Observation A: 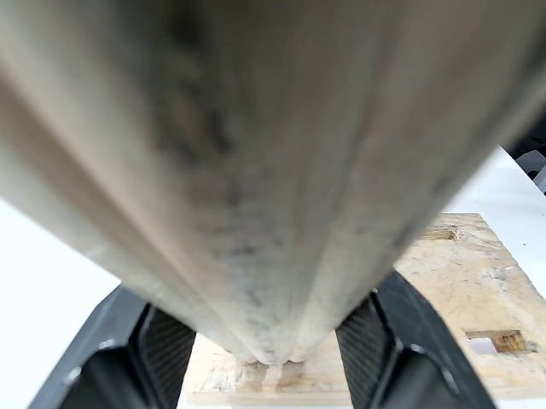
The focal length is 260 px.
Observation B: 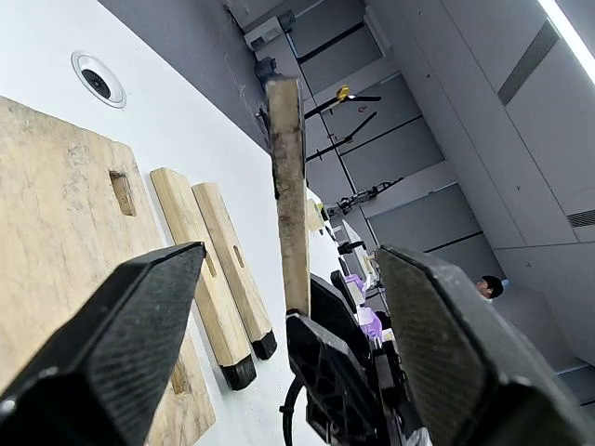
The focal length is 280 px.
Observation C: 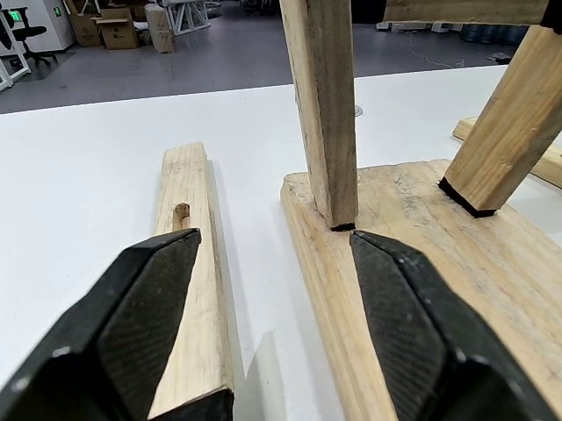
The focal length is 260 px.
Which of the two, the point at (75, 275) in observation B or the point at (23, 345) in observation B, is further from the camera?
The point at (75, 275) in observation B
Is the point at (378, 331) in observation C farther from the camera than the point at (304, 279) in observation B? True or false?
False
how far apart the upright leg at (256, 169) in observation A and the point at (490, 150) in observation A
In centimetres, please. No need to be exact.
About 3 cm
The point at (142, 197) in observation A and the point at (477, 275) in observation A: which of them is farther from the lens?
The point at (477, 275) in observation A
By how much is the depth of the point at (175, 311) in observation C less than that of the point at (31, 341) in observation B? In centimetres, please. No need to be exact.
5 cm
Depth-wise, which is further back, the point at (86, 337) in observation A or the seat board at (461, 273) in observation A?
The seat board at (461, 273) in observation A
